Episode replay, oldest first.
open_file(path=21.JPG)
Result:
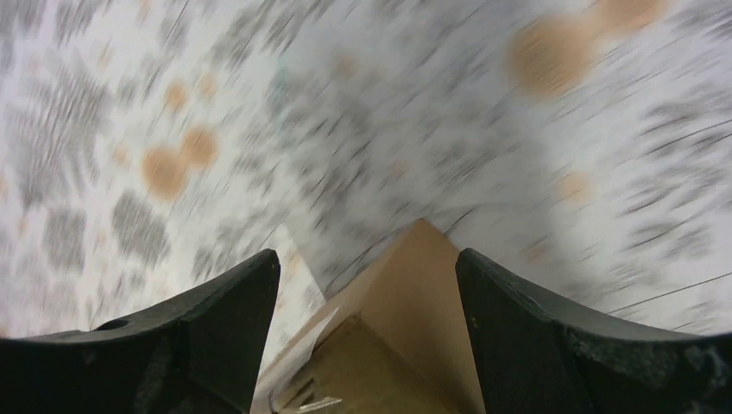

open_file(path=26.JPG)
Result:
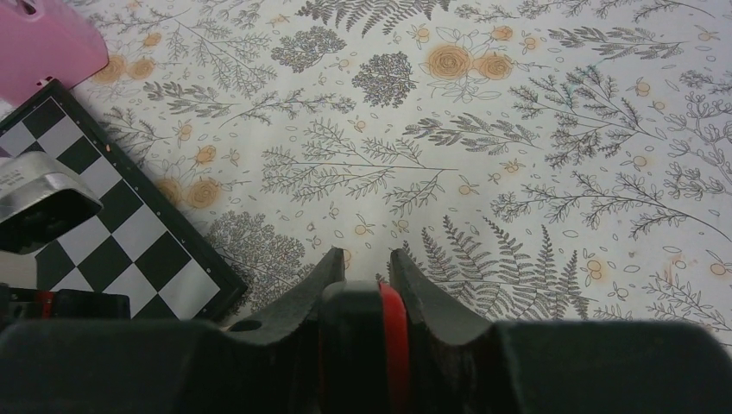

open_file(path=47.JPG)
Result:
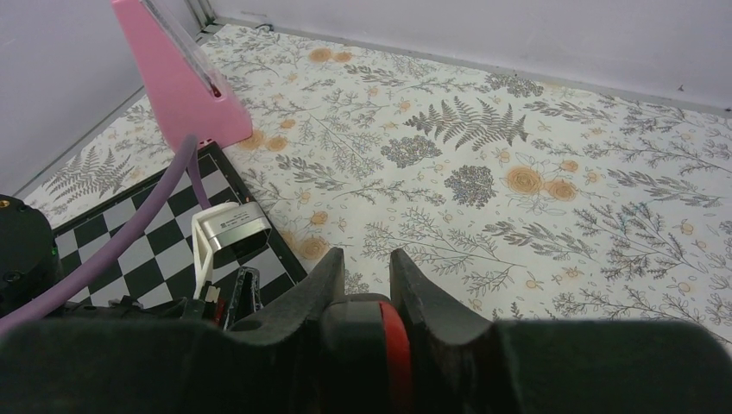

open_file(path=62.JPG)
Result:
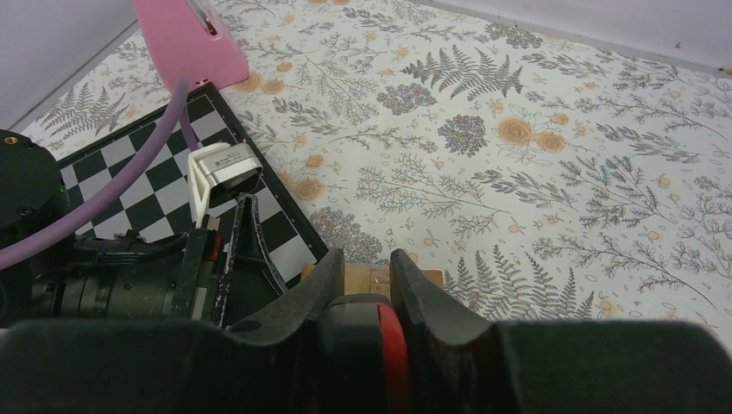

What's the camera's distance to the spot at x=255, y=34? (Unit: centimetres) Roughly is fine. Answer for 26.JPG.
39 cm
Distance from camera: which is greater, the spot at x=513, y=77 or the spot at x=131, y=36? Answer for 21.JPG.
the spot at x=131, y=36
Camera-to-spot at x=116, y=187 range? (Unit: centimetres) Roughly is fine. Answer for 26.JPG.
32 cm
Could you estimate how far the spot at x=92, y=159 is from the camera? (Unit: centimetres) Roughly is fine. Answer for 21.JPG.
29 cm
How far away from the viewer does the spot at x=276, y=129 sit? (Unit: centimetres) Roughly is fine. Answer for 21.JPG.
24 cm
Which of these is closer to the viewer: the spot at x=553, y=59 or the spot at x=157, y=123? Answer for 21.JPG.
the spot at x=553, y=59
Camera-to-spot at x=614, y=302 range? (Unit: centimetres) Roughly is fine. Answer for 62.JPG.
34 cm
